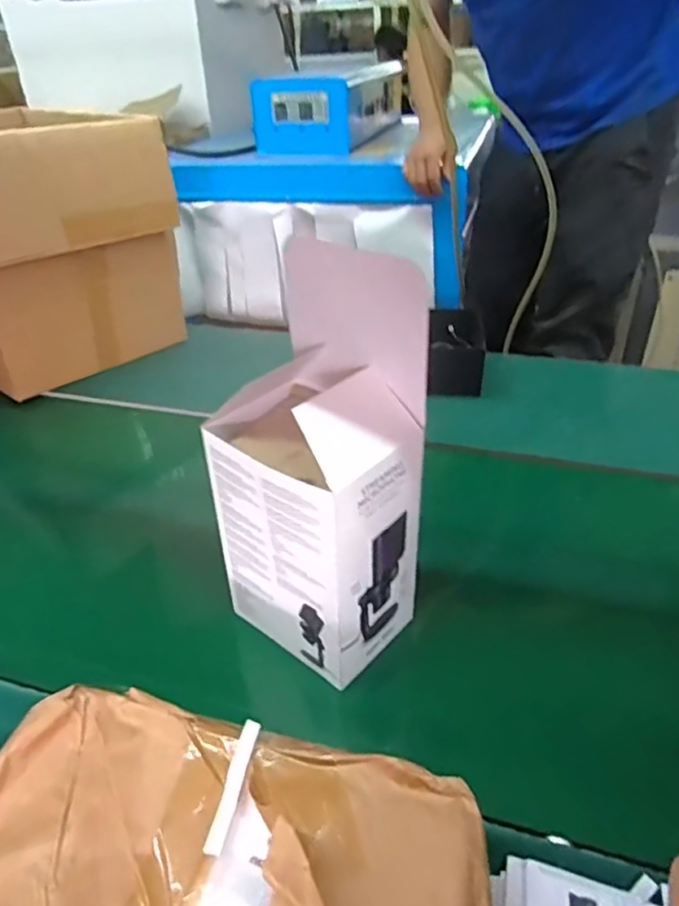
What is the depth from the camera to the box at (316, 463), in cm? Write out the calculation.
Edge pixels: (359, 249), (333, 686)
Real size across the line of sight ≈ 38.0 cm
Size in pixels = √((359 − 333)² + (686 − 249)²) = 438 px
Focal length ≈ 620 px
Depth = focal length × real size / size in pixels = 620 × 38.0 / 438 = 53.8 cm
